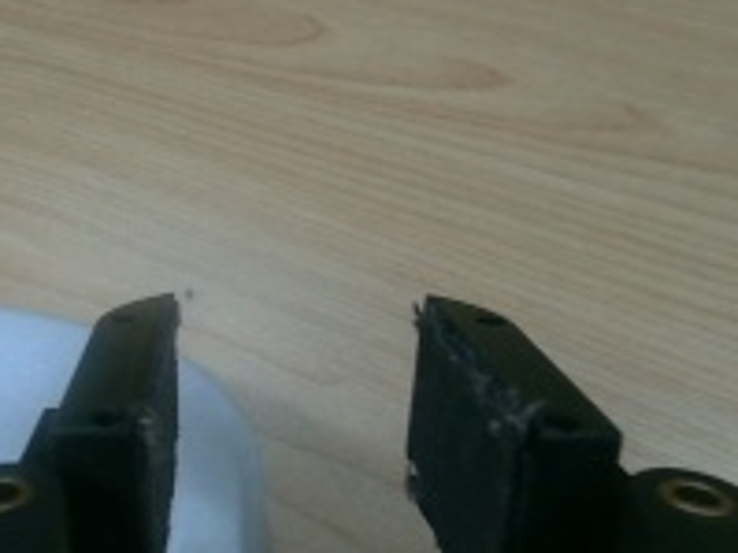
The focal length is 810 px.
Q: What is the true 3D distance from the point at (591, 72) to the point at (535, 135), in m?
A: Roughly 0.026 m
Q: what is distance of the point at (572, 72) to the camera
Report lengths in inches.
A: Roughly 8.7 in
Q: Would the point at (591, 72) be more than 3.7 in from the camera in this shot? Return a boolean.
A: True
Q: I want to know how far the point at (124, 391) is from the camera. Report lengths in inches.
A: Roughly 3.0 in
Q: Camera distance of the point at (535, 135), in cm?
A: Roughly 20.9 cm
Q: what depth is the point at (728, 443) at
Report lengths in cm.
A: Roughly 16.9 cm
